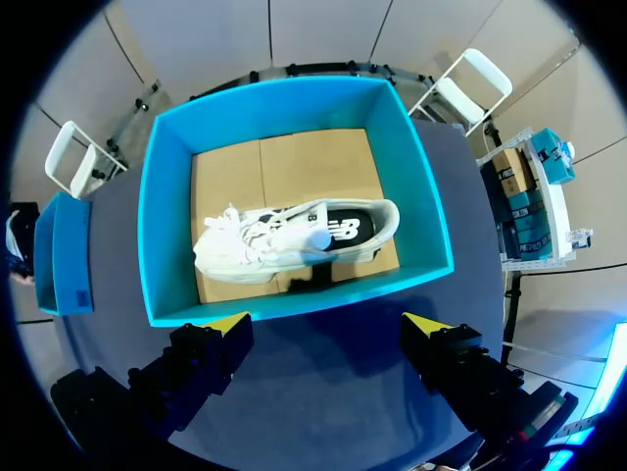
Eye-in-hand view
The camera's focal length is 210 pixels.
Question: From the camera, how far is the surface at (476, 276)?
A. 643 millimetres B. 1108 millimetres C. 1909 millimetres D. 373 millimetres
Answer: D.

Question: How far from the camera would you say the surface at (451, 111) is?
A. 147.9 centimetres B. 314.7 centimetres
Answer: A.

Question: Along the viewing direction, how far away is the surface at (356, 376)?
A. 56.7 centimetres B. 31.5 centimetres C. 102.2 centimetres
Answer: B.

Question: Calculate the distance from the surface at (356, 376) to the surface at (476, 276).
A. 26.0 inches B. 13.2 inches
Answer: B.

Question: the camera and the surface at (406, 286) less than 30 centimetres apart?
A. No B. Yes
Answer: B.

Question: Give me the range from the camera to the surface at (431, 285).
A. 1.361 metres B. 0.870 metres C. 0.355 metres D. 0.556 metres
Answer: C.

